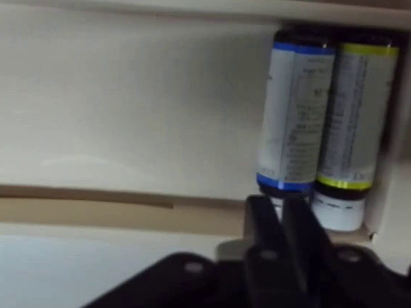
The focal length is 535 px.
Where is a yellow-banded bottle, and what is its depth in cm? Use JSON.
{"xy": [357, 116], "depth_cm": 20.1}
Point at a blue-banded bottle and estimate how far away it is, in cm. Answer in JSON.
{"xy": [296, 112], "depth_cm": 19.7}
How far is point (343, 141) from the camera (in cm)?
20.5
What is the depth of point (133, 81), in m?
0.214
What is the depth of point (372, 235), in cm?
22.0
